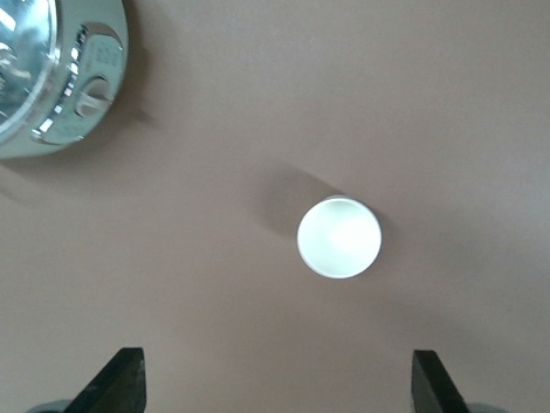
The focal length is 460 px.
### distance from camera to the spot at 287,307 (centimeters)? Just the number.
53.3

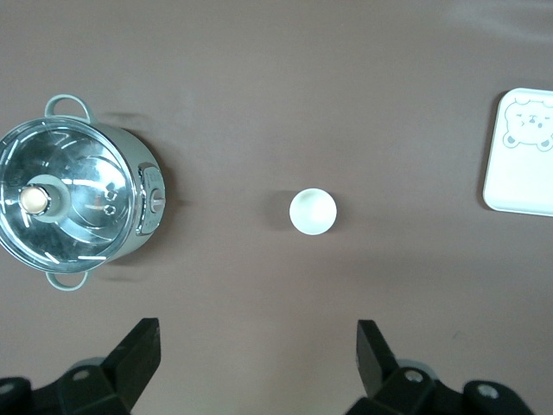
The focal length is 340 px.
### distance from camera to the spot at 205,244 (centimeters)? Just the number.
65.1

